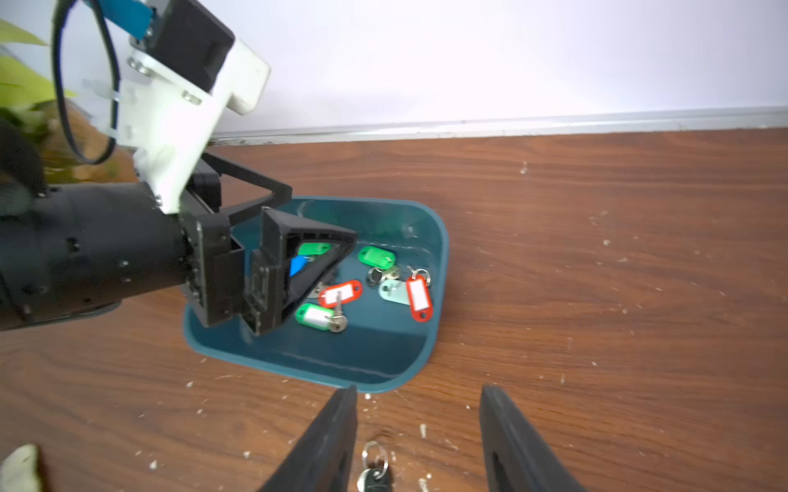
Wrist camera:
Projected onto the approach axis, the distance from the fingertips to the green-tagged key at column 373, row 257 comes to 22.6 centimetres.
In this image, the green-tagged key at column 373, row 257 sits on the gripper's left.
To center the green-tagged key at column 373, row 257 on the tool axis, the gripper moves 3.8 centimetres left and 7.0 centimetres down.
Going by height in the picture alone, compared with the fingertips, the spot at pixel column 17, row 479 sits lower.
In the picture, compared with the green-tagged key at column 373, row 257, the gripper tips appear lower.
